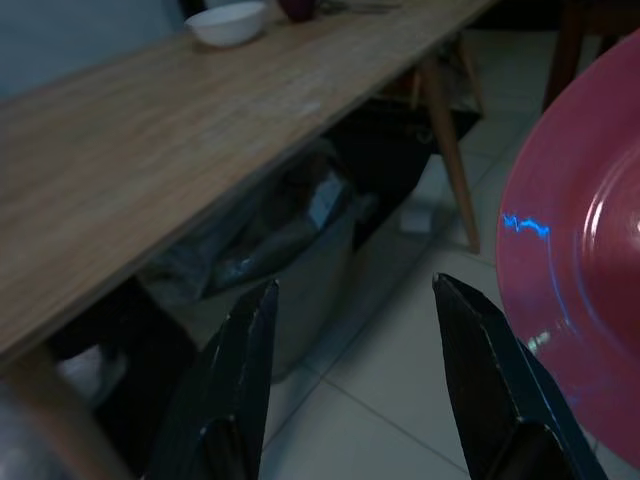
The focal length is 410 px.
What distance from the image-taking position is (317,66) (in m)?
0.56

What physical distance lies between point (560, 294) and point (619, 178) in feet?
0.19

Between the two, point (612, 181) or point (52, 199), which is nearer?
point (612, 181)

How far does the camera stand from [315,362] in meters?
0.96

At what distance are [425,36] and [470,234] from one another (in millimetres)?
594

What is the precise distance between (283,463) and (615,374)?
2.541ft

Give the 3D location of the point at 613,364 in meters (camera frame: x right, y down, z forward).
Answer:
(0.119, 0.053, 0.166)

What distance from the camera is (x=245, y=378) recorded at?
7.3 cm

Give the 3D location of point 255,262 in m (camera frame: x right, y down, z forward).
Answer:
(-0.114, 0.045, 0.683)

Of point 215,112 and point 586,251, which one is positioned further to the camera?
point 215,112

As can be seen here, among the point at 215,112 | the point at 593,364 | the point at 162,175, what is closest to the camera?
the point at 593,364

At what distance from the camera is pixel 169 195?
1.186 ft

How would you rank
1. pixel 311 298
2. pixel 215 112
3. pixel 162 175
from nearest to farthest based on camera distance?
1. pixel 162 175
2. pixel 215 112
3. pixel 311 298

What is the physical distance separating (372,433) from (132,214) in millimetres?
683

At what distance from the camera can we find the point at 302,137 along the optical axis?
1.329ft

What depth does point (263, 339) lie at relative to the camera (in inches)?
3.55

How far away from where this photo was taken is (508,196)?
18.8cm

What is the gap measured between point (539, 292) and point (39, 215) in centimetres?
41.2

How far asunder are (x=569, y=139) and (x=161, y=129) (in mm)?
429

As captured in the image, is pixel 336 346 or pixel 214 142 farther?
pixel 336 346

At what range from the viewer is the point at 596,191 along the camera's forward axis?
18.2 cm

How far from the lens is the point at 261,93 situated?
512 mm

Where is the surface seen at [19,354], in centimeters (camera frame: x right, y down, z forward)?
(-19.9, 7.8, 26.4)
